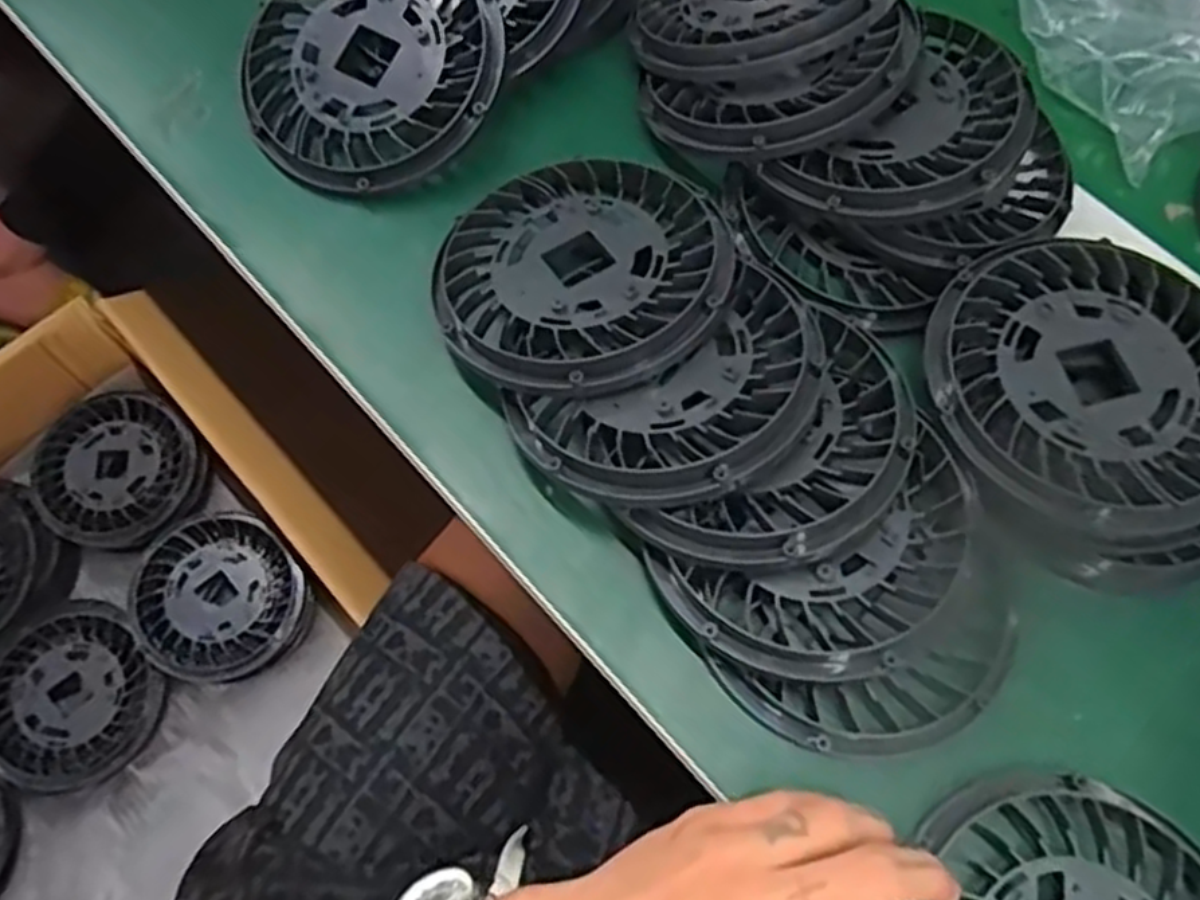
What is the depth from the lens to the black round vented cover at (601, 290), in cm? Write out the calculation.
Edge pixels: (433, 273), (735, 273)
True size across the line of sight ≈ 13.4 cm
Size in pixels = 735 − 433 = 302 px
Focal length ≈ 920 px
Depth = focal length × true size / size in pixels = 920 × 13.4 / 302 = 40.8 cm
